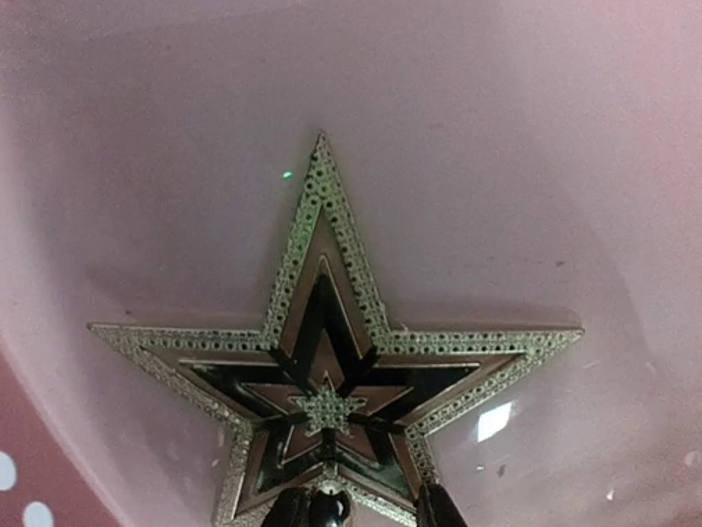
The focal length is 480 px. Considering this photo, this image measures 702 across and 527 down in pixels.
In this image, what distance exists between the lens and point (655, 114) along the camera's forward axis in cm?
6.9

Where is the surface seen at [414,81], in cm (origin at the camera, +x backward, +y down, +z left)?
(-7.1, -2.9, -1.0)

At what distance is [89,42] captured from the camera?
7.4 cm

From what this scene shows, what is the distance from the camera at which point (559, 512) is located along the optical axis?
95mm

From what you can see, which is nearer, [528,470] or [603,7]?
[603,7]

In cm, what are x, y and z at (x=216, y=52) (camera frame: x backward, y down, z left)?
(-7.3, -3.5, 2.3)

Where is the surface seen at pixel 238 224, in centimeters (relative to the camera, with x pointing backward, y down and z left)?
(-7.8, -0.7, 1.9)

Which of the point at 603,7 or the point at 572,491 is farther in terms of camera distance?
the point at 572,491

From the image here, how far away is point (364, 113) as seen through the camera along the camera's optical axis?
0.239 feet

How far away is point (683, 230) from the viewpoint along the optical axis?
74 millimetres

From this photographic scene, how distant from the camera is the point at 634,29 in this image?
0.215 ft

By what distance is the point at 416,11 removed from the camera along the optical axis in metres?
0.069

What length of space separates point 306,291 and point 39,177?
0.194 ft

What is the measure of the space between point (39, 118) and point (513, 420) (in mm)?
111

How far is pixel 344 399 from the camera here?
0.284 feet

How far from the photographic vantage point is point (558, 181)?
73mm

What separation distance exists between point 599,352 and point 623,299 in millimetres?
11

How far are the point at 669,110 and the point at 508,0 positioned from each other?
35 millimetres

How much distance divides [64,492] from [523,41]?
0.447 ft

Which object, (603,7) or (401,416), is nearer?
(603,7)
